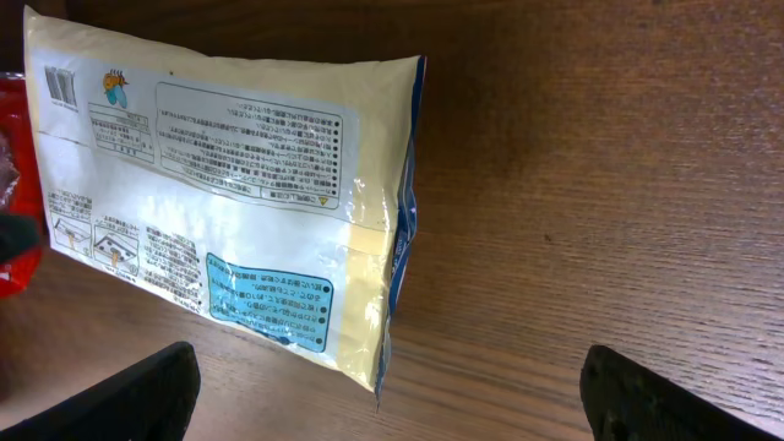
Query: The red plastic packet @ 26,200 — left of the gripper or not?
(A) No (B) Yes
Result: (B)
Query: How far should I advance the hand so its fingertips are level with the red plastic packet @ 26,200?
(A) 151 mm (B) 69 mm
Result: (A)
